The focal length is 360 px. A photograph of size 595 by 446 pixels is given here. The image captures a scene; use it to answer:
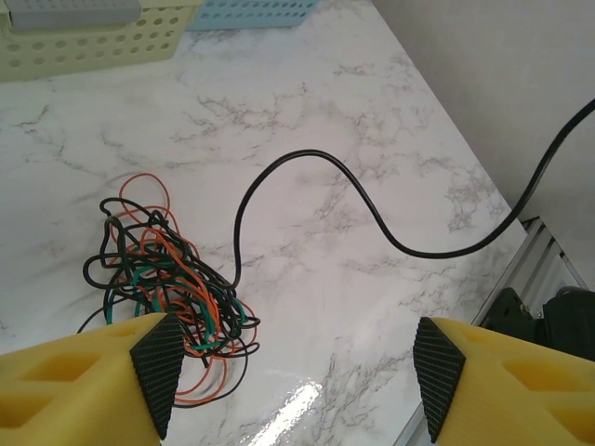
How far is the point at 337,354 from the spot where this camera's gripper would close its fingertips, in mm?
254

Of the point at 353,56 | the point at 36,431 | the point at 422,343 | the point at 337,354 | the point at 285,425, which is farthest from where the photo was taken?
the point at 353,56

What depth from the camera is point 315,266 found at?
353 mm

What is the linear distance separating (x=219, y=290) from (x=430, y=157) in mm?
402

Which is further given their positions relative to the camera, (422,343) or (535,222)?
(535,222)

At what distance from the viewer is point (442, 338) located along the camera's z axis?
0.267 ft

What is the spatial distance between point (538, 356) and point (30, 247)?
0.282 m

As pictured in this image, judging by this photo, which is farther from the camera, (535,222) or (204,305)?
(535,222)

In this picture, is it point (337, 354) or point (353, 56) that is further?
point (353, 56)

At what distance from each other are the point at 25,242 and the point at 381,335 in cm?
31.0

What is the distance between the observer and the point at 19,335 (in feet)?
0.723

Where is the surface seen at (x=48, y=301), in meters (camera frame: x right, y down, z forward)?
(-0.161, 0.052, 0.234)

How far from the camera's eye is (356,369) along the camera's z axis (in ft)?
1.095

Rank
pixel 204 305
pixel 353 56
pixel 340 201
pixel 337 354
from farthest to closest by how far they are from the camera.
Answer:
pixel 353 56 > pixel 340 201 > pixel 337 354 > pixel 204 305

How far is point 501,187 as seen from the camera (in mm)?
657

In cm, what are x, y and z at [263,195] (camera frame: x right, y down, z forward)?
(-3.1, -2.6, 35.1)

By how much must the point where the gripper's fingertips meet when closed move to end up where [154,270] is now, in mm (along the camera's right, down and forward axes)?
(-93, 2, 140)

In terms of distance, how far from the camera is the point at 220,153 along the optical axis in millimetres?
343

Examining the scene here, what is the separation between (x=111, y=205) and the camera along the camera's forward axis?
276 mm

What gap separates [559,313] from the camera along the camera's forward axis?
1.166ft

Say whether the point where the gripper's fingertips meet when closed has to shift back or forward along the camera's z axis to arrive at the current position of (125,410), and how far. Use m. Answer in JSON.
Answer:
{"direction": "back", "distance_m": 0.025}

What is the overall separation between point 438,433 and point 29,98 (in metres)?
0.335

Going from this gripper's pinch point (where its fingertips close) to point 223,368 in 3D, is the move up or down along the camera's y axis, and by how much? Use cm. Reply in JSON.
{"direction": "down", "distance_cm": 8.1}

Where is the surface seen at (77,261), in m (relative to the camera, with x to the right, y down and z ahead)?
(-0.152, 0.027, 0.251)

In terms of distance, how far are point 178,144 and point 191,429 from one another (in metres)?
0.228

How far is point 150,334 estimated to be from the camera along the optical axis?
3.11 inches

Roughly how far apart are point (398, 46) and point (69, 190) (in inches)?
21.46
